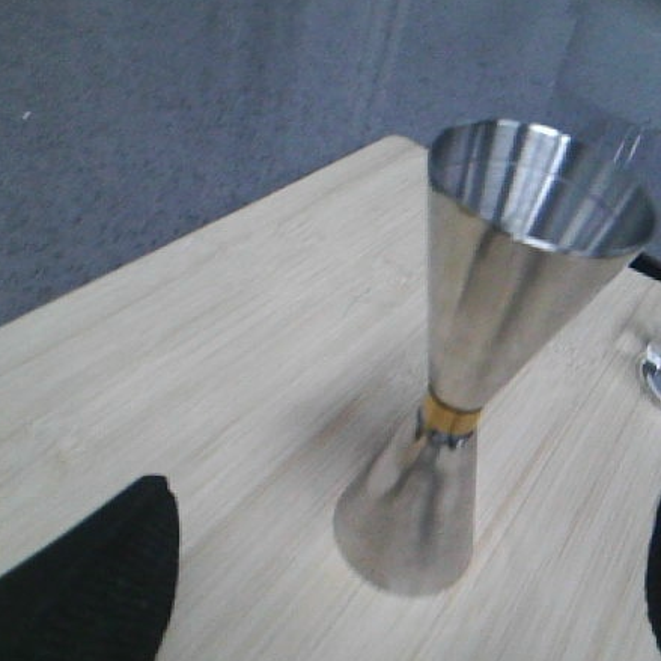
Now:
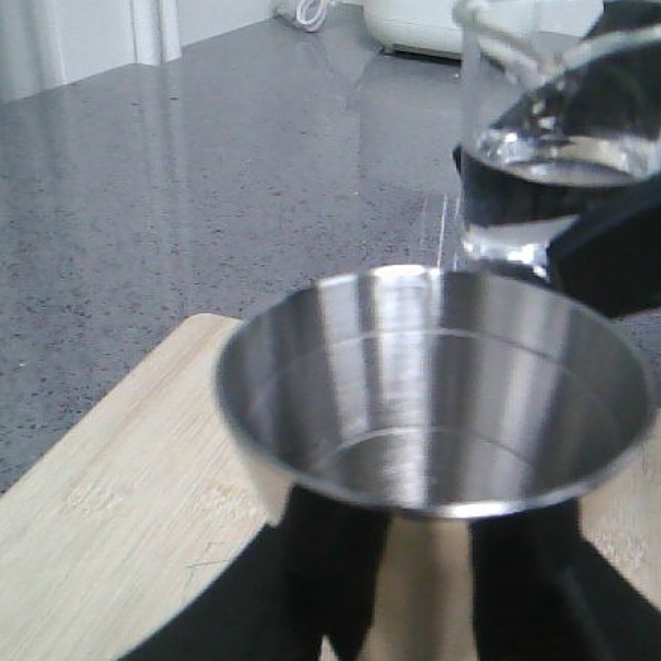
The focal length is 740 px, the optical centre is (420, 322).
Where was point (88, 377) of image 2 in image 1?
[302, 158]
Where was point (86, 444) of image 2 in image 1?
[298, 198]
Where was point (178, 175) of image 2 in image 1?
[402, 25]
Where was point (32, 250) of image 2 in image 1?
[277, 52]
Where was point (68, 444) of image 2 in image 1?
[285, 194]
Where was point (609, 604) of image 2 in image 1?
on the gripper
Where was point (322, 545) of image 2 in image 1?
on the gripper
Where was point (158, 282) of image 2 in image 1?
[367, 106]
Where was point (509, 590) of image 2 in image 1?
on the gripper
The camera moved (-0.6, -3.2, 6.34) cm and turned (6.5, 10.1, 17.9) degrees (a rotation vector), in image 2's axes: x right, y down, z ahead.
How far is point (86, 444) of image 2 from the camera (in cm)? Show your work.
Same point in image 1: (298, 198)
Lens distortion: small
Without the rotation = (298, 198) rotated by (-6.5, -10.1, -17.9) degrees = (141, 344)
Parallax in y = 344 − 444 = -100 px
Pixels from centre = 344 − 322 = 22 px
Depth = (focal length × move down − pixels from centre × move ahead) ÷ parallax = (740 × (-3.2) − 22 × 6.34) ÷ (-100) = (-2368 − 139.48) ÷ (-100) = -2507.48 ÷ (-100) = 25.1 cm
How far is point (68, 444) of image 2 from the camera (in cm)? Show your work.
Same point in image 1: (285, 194)
Lens distortion: small
Without the rotation = (285, 194) rotated by (-6.5, -10.1, -17.9) degrees = (127, 344)
Parallax in y = 344 − 444 = -100 px
Pixels from centre = 344 − 322 = 22 px
Depth = (focal length × move down − pixels from centre × move ahead) ÷ parallax = (740 × (-3.2) − 22 × 6.34) ÷ (-100) = (-2368 − 139.48) ÷ (-100) = -2507.48 ÷ (-100) = 25.1 cm
